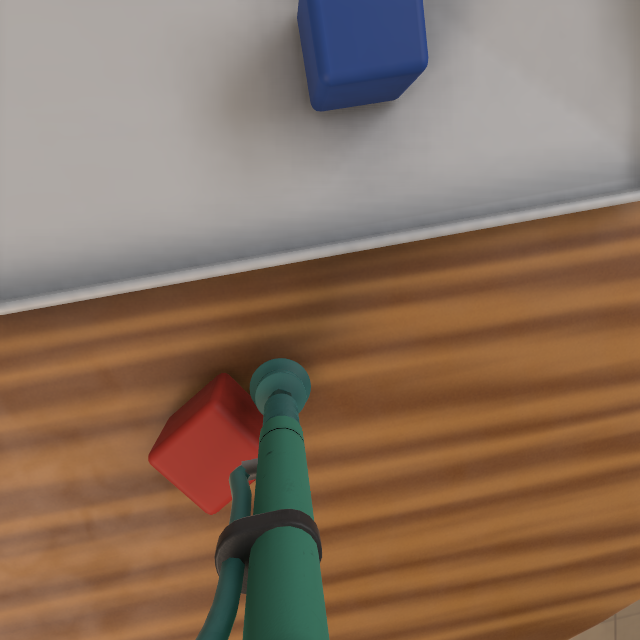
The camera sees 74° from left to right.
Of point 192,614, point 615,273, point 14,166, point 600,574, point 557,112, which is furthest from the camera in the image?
point 600,574

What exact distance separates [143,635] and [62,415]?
0.171 metres

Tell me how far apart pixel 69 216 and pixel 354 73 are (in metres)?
0.165

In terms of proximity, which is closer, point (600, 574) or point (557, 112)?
point (557, 112)

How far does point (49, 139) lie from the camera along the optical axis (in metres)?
0.219

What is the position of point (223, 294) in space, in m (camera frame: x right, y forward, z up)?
(-0.057, 0.251, 0.015)

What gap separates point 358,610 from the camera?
31.0 cm

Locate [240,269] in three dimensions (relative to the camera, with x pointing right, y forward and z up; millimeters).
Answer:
(-42, 222, 27)

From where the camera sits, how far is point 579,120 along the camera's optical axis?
0.245 m

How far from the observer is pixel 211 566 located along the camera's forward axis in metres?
0.289

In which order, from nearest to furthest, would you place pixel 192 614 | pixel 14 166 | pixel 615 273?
pixel 14 166
pixel 615 273
pixel 192 614

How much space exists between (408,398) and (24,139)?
0.863 feet

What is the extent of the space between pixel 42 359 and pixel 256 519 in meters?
0.203

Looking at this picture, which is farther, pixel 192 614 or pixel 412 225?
pixel 192 614

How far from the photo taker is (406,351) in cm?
27.1

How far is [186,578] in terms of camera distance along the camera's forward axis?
28.9 cm

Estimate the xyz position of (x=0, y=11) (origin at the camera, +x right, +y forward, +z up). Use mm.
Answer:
(-155, 205, 150)

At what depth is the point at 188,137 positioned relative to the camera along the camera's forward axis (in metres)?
0.226

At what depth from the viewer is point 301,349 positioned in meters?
0.263

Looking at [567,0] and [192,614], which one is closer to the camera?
[567,0]

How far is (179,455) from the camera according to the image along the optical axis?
0.216 metres

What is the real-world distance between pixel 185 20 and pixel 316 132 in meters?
0.084

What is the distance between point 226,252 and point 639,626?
1.804 metres
